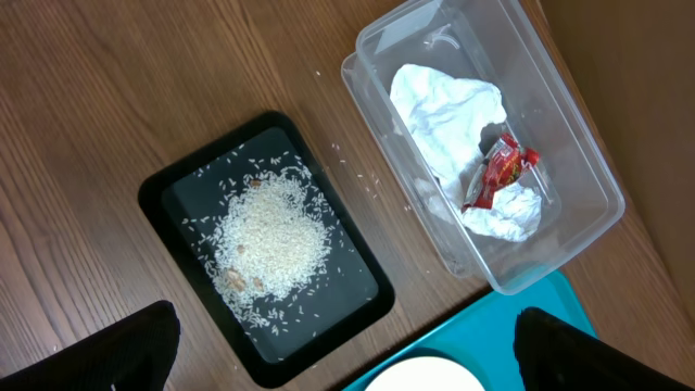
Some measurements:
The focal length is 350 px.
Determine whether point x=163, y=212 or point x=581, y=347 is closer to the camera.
Point x=581, y=347
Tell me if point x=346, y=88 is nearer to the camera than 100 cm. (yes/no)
Yes
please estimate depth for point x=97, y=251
Around 39.5 cm
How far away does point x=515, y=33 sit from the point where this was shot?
Around 39.3 cm
